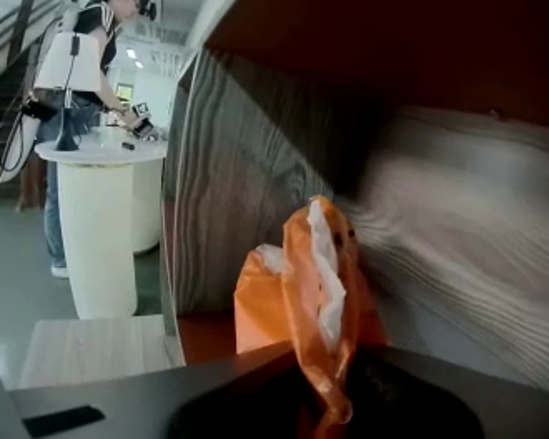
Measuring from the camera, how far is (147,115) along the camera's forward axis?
1258mm

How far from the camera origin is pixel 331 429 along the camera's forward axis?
0.274ft

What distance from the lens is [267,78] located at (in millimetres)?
168

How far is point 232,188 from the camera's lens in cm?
19.3

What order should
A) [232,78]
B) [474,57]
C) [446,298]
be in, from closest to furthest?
[474,57], [446,298], [232,78]

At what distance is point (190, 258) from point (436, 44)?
204 mm

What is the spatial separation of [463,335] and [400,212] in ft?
0.304

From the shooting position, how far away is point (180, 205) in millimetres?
183

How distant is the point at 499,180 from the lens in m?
0.099

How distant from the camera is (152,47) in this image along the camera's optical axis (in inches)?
182.68

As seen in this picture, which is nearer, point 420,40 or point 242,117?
point 420,40

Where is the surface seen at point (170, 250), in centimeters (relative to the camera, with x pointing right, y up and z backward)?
(-12.7, -3.7, -30.7)

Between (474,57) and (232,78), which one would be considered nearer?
(474,57)

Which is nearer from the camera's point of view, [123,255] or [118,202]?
[118,202]

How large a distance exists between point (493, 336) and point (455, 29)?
0.488ft

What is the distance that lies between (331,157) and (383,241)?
0.088 m

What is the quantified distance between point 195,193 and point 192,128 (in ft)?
0.149

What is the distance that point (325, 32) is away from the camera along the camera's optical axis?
0.089 meters

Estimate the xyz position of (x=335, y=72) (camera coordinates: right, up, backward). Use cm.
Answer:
(3.4, 9.1, -13.8)

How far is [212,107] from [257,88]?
34 mm

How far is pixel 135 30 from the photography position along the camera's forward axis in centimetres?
386.7

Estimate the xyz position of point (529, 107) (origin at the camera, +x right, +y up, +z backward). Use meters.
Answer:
(0.111, 0.053, -0.070)

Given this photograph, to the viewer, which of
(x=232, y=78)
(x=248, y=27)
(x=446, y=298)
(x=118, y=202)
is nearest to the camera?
(x=248, y=27)
